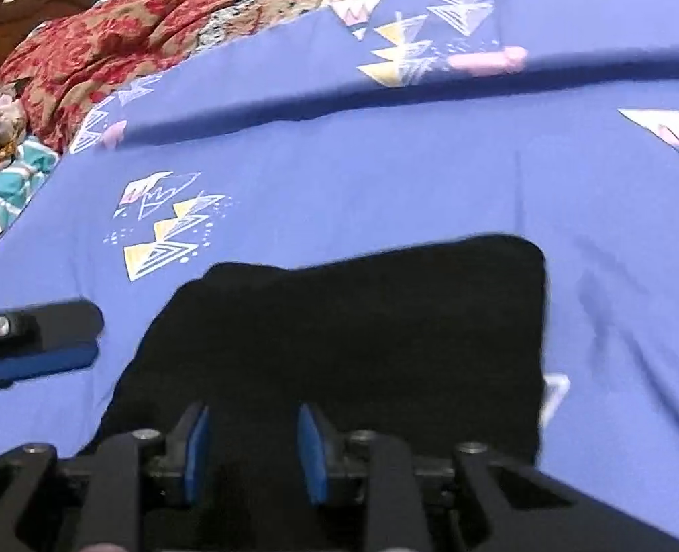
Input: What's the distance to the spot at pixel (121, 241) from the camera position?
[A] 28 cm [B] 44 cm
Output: [B] 44 cm
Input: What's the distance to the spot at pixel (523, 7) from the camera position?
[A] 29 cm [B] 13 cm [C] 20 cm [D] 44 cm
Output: [D] 44 cm
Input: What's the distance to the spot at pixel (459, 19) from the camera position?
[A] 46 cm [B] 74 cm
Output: [A] 46 cm
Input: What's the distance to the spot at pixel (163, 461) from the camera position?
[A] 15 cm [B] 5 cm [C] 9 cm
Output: [C] 9 cm
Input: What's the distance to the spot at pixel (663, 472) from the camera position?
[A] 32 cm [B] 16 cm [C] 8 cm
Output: [B] 16 cm
